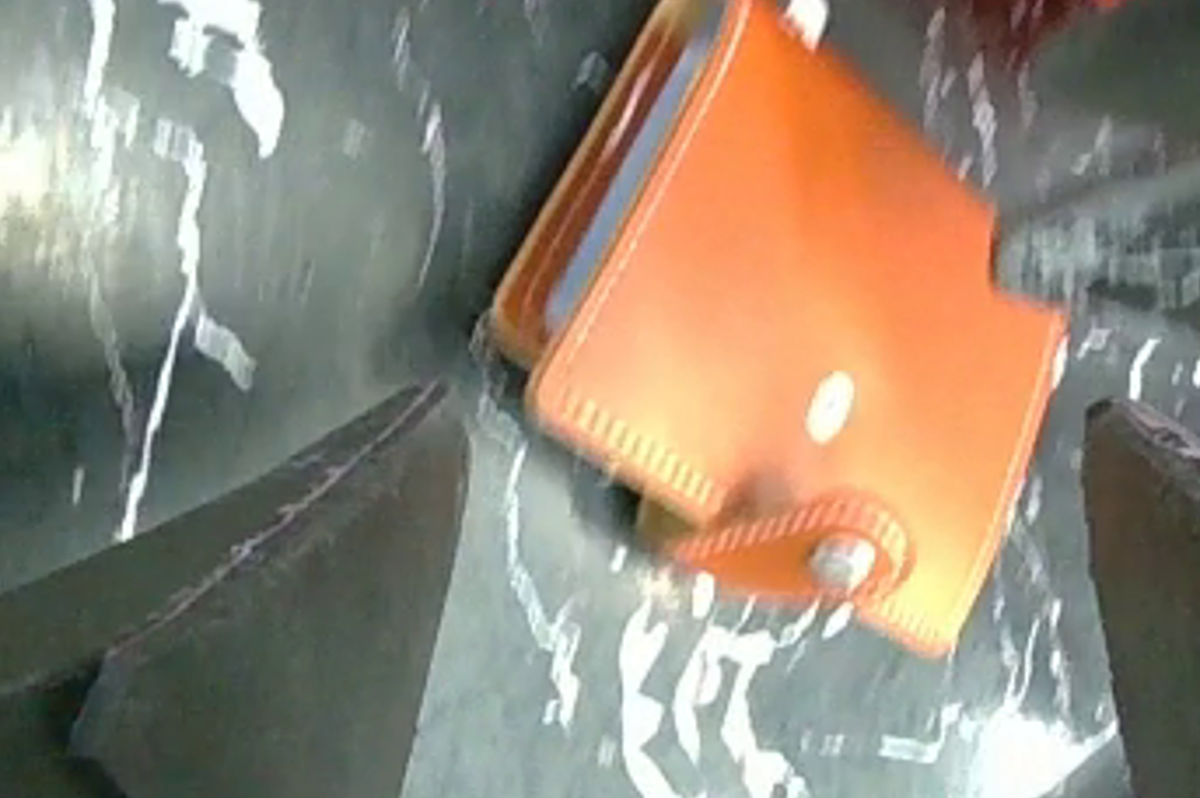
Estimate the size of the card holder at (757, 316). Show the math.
Real size ≈ 8.3 cm
Edges: (672, 558), (914, 132)
Size in the image = √((914 − 672)² + (558 − 132)²) = 490 px
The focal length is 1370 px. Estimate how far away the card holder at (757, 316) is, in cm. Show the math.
Depth = focal length × real size / size in the image = 1370 × 8.3 / 490 = 23.2 cm
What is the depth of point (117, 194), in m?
0.172
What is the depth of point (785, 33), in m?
0.214
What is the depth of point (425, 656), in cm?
13.5
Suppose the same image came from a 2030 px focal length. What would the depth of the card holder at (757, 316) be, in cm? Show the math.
Depth = focal length × real size / size in the image = 2030 × 8.3 / 490 = 34.4 cm
